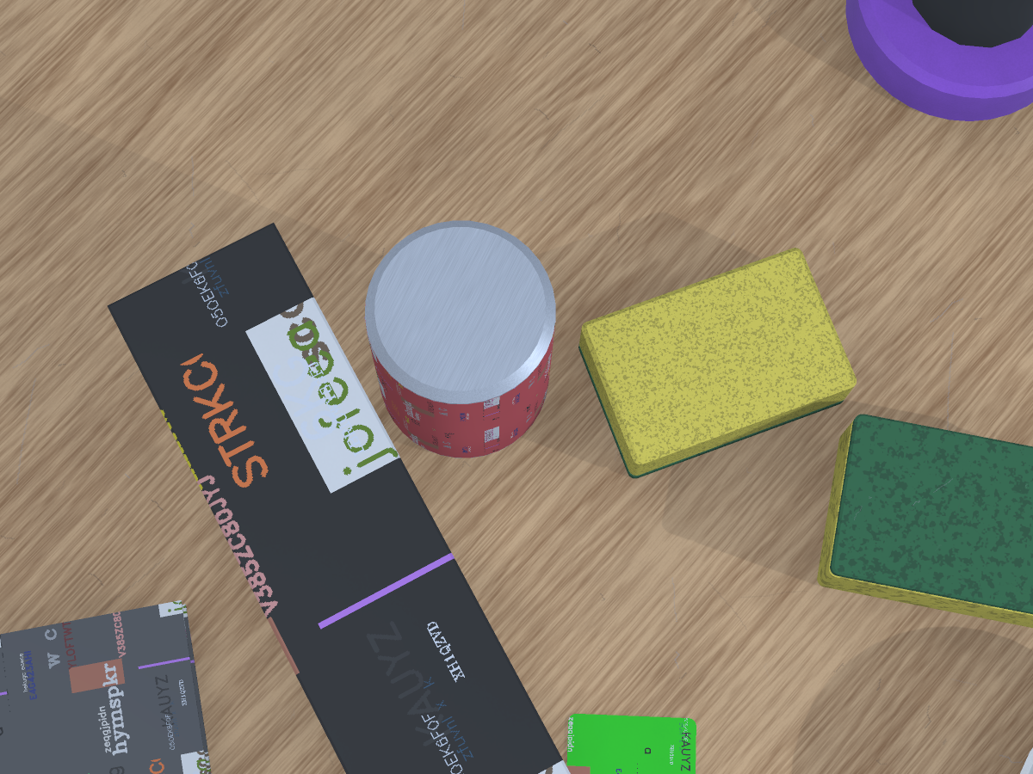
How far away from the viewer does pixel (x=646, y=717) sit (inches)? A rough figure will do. 32 inches
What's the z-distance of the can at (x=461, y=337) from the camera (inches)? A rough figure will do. 29 inches
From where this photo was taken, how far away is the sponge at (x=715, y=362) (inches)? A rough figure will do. 32 inches
